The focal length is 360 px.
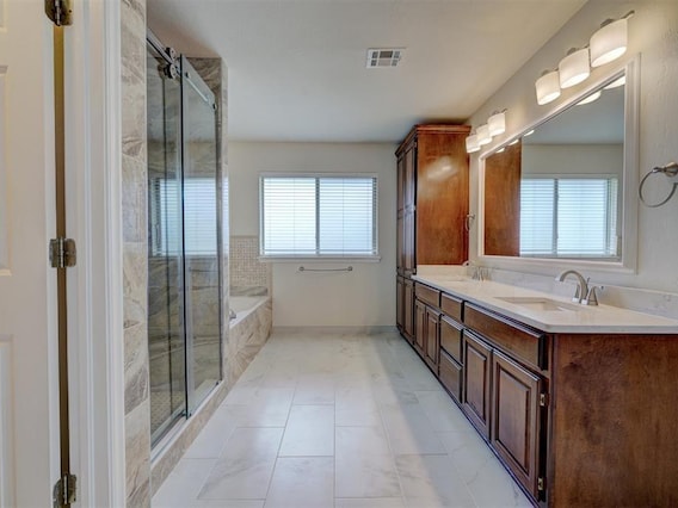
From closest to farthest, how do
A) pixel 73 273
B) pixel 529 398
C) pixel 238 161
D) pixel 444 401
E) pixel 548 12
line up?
pixel 73 273 → pixel 529 398 → pixel 548 12 → pixel 444 401 → pixel 238 161

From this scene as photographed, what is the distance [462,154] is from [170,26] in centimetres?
282

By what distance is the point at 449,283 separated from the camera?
3.04 metres

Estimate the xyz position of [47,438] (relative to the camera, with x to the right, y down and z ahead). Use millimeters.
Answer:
(-970, 614, 1208)

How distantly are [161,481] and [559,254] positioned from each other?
2.57 metres

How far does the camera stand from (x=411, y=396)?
2.74 meters

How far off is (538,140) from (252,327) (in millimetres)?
3003

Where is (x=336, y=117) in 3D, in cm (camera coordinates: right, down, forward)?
(-3, -143, 377)

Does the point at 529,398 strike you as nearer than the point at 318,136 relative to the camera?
Yes

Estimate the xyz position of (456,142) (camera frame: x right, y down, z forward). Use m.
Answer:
(1.24, -1.17, 3.77)

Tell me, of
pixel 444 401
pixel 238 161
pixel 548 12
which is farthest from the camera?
pixel 238 161

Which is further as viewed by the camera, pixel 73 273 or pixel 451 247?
pixel 451 247

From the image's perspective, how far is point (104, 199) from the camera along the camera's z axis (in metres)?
1.21

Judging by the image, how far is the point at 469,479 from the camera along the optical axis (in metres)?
1.76

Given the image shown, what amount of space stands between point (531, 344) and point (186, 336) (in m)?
1.91

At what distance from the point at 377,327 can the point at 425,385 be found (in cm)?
183

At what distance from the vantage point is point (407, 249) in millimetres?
4105

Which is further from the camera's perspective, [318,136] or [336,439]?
[318,136]

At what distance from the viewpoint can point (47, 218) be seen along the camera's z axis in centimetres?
118

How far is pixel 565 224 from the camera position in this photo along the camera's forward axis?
2.25 meters

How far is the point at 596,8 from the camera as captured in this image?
1.91 metres

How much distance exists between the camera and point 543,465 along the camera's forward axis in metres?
1.46

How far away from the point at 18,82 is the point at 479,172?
336cm
